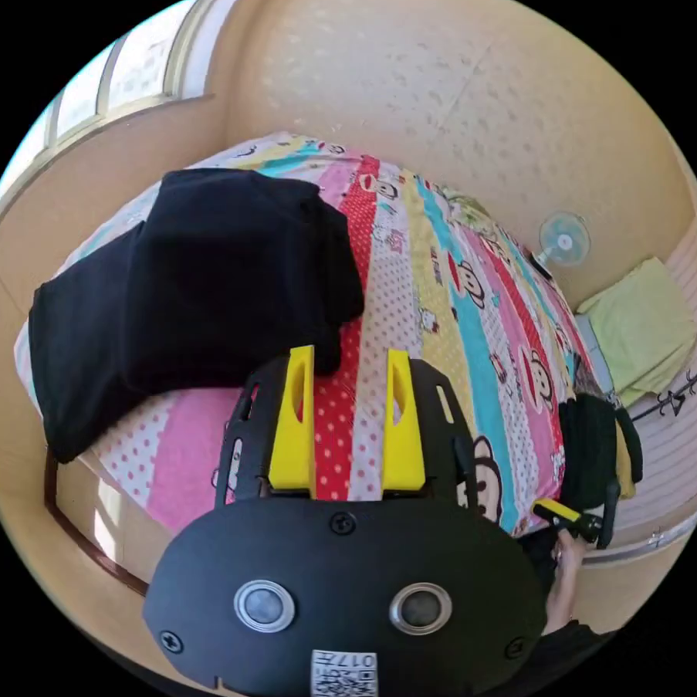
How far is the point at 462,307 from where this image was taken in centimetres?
65.7

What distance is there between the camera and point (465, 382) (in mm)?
501

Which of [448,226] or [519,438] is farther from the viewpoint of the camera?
[448,226]

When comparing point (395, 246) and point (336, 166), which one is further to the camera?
point (336, 166)

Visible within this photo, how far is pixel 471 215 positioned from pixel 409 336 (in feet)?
4.292

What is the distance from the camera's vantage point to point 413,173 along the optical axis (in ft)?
4.483

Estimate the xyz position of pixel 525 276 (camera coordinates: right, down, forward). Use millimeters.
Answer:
(1184, -490, 1129)

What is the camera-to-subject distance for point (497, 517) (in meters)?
0.345

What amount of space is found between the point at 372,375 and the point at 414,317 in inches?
8.55

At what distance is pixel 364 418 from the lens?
37.7 centimetres

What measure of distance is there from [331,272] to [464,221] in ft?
4.238

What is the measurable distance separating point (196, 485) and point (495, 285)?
1222mm

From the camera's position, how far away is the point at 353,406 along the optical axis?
0.382 m

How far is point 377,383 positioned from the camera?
16.53 inches

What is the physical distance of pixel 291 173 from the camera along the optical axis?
2.585ft

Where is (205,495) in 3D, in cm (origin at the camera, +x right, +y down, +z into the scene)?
(-21.8, 22.1, 24.2)

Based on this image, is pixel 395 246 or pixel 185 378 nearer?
pixel 185 378
